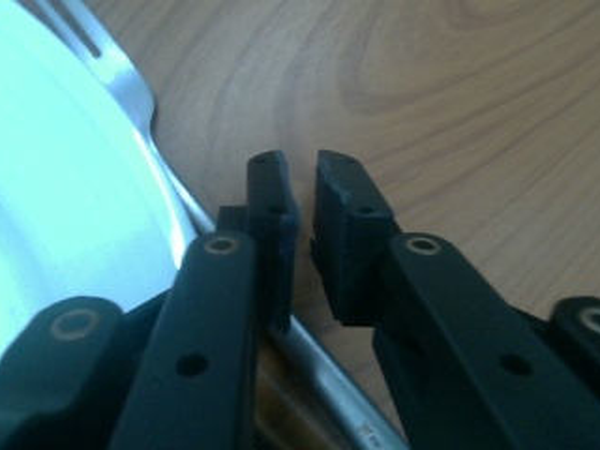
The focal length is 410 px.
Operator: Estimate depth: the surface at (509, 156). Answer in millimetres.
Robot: 132 millimetres
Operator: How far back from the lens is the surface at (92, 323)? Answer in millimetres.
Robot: 60 millimetres
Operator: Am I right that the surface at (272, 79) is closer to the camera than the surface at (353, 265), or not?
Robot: no
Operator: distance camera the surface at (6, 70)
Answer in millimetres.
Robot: 76 millimetres
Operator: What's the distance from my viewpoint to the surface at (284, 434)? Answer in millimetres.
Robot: 106 millimetres
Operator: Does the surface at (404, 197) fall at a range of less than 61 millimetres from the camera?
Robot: no
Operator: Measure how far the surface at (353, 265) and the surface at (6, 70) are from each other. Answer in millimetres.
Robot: 79 millimetres
